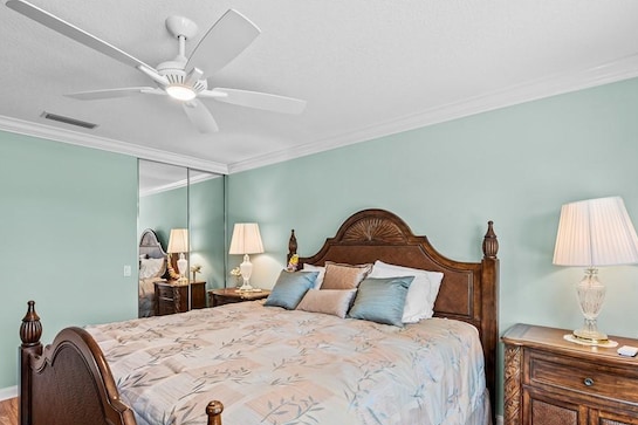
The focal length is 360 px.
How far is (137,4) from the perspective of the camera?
66.9 inches

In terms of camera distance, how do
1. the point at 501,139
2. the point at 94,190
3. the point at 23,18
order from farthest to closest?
the point at 94,190 > the point at 501,139 > the point at 23,18

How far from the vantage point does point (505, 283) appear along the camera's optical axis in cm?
266

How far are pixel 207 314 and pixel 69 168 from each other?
2253 millimetres

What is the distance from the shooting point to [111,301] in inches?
152

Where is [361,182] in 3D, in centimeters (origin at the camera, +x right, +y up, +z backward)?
(43, 30, -361)

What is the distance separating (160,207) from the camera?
4.33 m

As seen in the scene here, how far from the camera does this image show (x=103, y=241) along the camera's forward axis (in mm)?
3841

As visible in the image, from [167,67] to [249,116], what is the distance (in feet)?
4.72

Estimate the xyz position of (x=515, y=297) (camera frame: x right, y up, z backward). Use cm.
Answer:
(145, -63, -261)

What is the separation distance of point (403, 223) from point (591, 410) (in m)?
1.78

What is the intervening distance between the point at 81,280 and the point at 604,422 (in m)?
4.38

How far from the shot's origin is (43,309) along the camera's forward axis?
339 cm

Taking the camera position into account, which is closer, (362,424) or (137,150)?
(362,424)

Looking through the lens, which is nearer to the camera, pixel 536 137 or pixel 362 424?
pixel 362 424

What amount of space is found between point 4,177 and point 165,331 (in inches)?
94.4

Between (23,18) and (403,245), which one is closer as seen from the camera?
(23,18)

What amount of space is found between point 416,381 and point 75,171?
12.5 feet

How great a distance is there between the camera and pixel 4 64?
2.26 meters

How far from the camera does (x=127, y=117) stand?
322 centimetres

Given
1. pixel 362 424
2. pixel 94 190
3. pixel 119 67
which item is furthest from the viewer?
pixel 94 190

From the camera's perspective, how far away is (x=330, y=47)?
82.6 inches

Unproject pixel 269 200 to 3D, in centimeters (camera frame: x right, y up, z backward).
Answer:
(-63, 15, -457)
